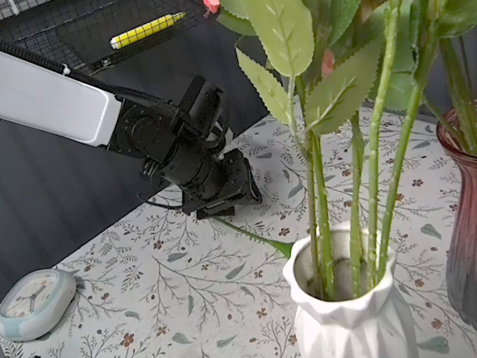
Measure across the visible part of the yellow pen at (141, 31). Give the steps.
Real size: about 12.3 cm
Edges: (110, 45), (185, 13)
Size in the image = sqrt((185 - 110)^2 + (45 - 13)^2) = 82 px
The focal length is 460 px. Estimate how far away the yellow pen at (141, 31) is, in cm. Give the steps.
Distance = focal length * real size / size in the image = 460 * 12.3 / 82 = 69.0 cm
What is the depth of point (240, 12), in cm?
26.5
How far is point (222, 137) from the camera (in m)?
0.665
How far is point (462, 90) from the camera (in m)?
0.419
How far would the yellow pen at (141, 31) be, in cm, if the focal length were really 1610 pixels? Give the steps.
Distance = focal length * real size / size in the image = 1610 * 12.3 / 82 = 241.5 cm
